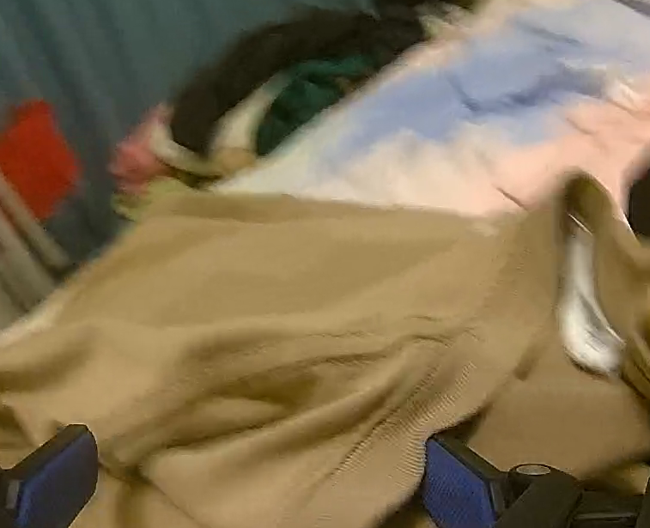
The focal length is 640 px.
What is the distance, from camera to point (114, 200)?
147.9cm

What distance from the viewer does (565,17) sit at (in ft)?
1.616

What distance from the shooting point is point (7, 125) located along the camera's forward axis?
109.8 cm

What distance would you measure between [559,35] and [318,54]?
87.1cm

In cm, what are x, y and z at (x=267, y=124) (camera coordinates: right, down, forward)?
(-10.6, -26.5, 119.4)

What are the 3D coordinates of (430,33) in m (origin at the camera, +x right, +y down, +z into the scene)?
(0.232, -0.491, 1.299)

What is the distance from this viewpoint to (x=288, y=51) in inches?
48.22

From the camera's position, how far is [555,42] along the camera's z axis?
436 mm

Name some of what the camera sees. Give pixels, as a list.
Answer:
- tan T-shirt [250, 337]

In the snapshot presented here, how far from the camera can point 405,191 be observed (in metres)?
0.371

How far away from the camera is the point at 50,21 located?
1.385 metres

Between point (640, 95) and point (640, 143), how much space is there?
0.060m

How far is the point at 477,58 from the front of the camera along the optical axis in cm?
49.8
